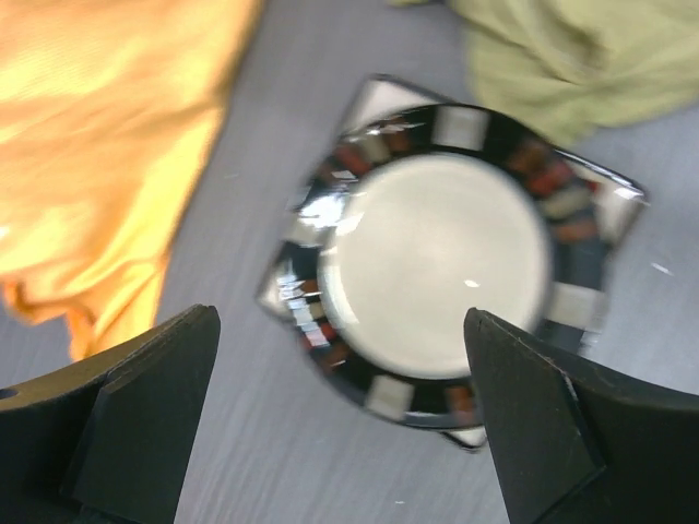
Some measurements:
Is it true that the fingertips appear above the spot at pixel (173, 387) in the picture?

yes

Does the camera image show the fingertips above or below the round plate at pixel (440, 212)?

below

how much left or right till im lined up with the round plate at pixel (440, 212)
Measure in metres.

right by 0.070m

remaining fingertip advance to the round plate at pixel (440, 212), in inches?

~5.8in

